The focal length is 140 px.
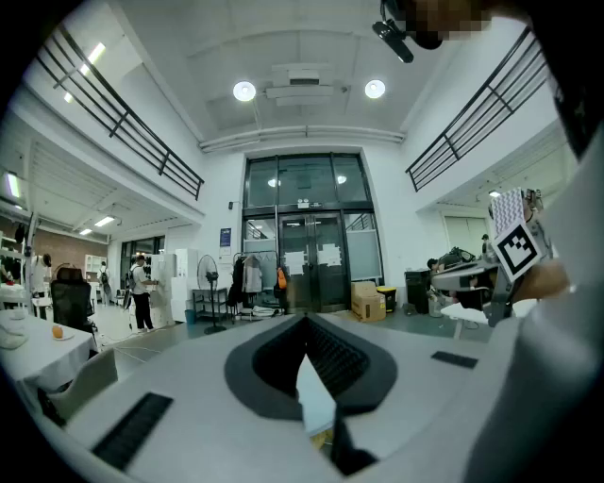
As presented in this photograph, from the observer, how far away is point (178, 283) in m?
2.578

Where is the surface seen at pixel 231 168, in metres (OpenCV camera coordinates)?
(-2.062, -2.180, 3.589)

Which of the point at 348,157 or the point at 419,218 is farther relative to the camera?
the point at 348,157

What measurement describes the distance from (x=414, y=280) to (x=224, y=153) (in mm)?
6098

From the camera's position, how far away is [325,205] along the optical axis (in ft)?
11.812

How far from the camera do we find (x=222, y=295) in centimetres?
288.5

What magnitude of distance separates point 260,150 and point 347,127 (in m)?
2.623

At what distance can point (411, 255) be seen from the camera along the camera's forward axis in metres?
3.119

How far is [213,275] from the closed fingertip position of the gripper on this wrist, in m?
2.831

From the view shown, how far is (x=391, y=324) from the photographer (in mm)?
2071

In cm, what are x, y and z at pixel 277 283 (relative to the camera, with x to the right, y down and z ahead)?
(-53.0, 84.4, 291.6)

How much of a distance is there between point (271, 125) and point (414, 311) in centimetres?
594.7

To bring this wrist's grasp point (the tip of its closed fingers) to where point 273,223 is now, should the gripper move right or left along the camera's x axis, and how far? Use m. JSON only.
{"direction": "left", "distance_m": 0.780}

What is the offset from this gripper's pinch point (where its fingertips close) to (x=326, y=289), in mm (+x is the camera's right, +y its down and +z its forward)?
(543, 1042, 3194)

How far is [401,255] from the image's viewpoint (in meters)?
3.126

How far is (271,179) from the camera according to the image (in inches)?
153.48

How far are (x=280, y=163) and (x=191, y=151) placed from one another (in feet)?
8.700

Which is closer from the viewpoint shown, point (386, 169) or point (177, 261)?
point (177, 261)

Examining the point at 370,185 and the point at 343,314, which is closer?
the point at 343,314

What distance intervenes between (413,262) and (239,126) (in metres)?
6.455

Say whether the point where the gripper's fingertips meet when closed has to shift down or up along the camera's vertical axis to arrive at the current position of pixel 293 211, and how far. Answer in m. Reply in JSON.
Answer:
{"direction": "up", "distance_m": 0.872}

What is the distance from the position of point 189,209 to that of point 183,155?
1.533m

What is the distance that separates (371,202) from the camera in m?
3.638

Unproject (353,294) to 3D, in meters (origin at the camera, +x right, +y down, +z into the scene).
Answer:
(1.118, 1.142, 2.971)

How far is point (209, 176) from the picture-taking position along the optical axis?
3545 millimetres
